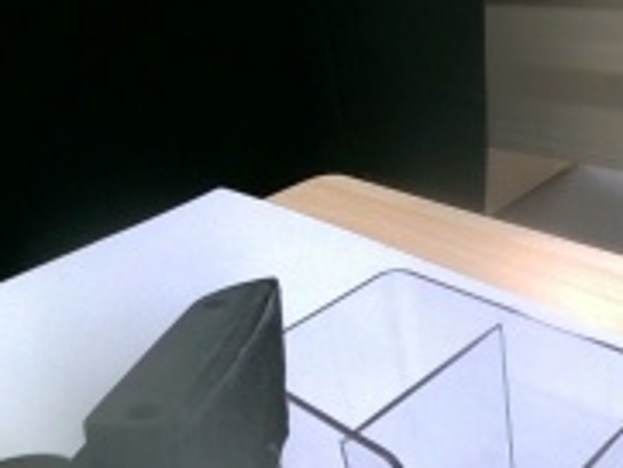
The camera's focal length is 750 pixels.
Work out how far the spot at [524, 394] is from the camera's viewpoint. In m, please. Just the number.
0.20
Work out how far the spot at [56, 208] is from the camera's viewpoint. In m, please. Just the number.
0.98
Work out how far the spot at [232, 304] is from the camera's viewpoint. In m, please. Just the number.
0.09
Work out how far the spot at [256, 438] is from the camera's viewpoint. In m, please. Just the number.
0.09
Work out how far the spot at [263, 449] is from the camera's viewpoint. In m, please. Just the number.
0.09
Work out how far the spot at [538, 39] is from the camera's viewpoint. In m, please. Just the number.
1.57
